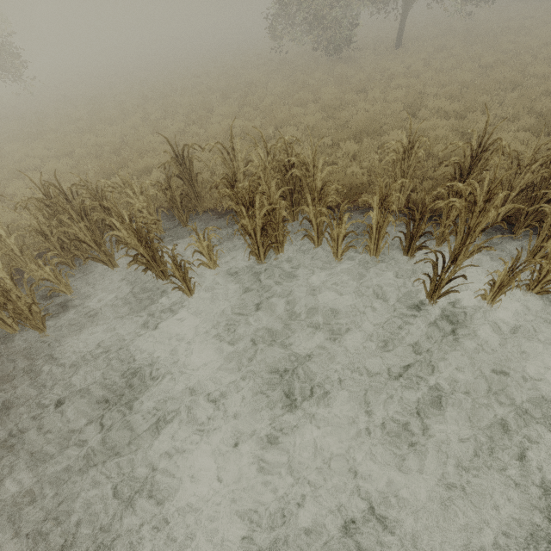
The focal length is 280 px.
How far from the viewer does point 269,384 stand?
159 inches

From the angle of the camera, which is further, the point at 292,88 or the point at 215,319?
the point at 292,88

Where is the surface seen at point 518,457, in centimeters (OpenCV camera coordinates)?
(276, 207, 313)

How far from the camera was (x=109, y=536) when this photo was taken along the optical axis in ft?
10.0

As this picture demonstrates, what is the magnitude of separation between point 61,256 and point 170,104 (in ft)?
41.5

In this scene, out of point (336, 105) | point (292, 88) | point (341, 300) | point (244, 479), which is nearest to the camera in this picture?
point (244, 479)

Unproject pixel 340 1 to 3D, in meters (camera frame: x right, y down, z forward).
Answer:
(3.74, -15.78, 15.85)

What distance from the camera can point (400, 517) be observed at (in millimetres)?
2910

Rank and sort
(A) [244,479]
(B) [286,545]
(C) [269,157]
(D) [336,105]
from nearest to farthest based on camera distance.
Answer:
(B) [286,545] < (A) [244,479] < (C) [269,157] < (D) [336,105]

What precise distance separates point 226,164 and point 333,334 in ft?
14.5

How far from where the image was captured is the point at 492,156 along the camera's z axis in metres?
4.82

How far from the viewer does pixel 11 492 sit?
3.43 metres

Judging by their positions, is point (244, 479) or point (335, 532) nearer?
point (335, 532)

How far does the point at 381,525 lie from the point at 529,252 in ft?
15.4

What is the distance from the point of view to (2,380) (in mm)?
4531

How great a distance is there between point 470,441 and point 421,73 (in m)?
16.0

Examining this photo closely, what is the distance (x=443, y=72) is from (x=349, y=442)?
14980 millimetres

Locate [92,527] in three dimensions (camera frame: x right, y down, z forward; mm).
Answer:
(-2070, 2849, 3117)

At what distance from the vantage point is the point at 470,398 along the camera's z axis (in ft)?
11.8

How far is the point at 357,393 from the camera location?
382cm

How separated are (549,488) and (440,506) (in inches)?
46.2

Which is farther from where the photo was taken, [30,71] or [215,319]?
[30,71]

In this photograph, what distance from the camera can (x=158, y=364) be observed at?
4469mm
